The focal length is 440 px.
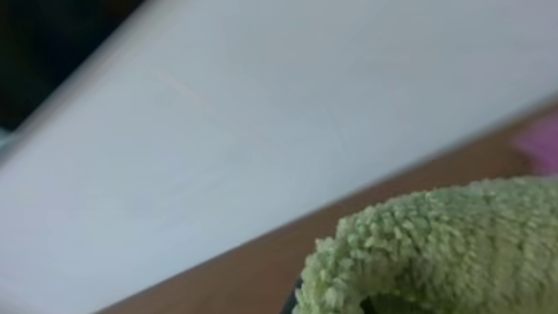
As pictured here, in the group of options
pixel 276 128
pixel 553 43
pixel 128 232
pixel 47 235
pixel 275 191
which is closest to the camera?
pixel 553 43

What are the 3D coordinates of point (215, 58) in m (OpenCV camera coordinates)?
(-0.082, -0.131, 0.581)

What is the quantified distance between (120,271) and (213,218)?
0.986 feet

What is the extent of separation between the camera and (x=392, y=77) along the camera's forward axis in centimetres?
53.5

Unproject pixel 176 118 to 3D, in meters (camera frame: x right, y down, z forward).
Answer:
(-0.149, -0.057, 0.657)

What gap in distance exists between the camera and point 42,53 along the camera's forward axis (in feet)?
2.12

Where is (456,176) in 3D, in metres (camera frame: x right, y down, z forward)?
(0.218, 0.024, 0.514)

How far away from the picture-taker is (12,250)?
0.97 m

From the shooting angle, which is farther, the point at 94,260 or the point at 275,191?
the point at 94,260

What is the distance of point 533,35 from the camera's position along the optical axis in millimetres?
461

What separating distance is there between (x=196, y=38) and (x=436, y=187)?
360 millimetres

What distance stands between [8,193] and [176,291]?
0.36m

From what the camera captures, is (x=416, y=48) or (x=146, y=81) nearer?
(x=416, y=48)

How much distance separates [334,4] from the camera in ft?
1.63

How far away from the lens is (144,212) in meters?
0.81

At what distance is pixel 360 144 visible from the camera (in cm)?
60.8

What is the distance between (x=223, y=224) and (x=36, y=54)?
0.39m

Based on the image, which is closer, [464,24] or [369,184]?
[464,24]

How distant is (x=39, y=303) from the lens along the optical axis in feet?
3.59

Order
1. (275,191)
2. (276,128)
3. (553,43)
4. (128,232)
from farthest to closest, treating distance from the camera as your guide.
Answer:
(128,232) → (275,191) → (276,128) → (553,43)

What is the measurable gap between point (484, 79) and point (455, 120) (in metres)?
0.07

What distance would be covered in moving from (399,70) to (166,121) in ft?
1.14

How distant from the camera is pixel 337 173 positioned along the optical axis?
2.132ft
